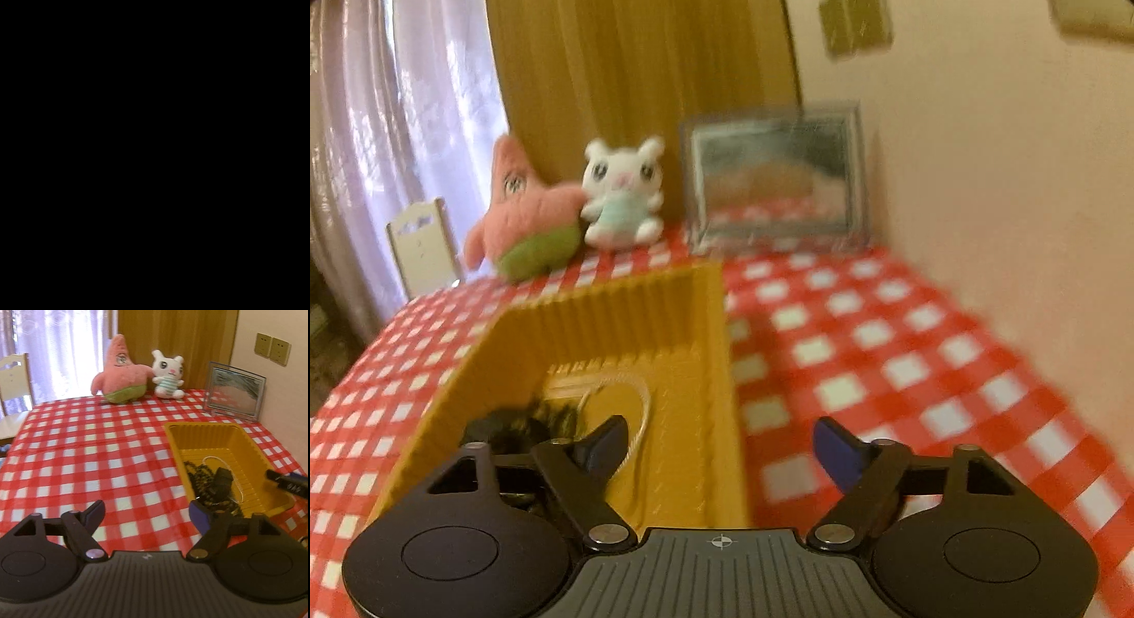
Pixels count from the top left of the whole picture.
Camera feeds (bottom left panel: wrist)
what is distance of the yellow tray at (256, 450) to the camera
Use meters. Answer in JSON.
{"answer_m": 0.355}
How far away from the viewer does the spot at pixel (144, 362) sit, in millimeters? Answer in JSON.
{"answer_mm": 592}
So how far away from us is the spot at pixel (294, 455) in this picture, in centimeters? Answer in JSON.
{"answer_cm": 44.4}
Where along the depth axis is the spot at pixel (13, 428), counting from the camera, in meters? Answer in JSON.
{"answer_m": 1.022}
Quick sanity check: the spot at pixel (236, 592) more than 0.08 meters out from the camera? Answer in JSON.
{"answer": false}
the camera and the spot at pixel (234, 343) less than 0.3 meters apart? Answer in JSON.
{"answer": false}
